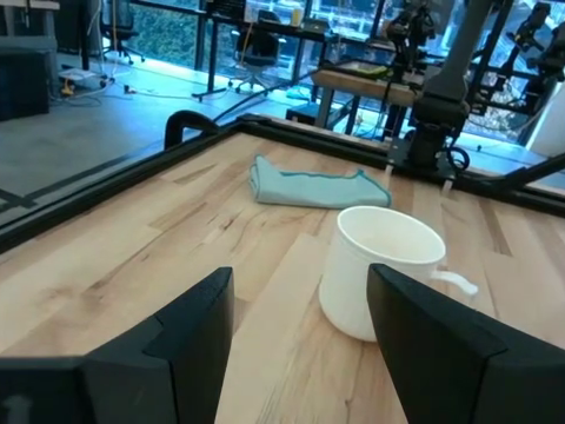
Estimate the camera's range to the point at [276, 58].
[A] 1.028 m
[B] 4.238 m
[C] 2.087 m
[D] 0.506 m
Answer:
B
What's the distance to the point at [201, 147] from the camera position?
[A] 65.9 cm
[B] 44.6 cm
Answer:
A
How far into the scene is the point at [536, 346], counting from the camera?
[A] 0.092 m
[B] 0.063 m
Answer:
B
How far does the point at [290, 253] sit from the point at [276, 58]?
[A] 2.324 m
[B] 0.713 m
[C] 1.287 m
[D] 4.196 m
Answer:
D
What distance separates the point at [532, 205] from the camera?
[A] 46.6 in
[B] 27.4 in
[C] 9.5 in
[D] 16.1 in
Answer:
B
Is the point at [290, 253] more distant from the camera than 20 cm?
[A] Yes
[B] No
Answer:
A
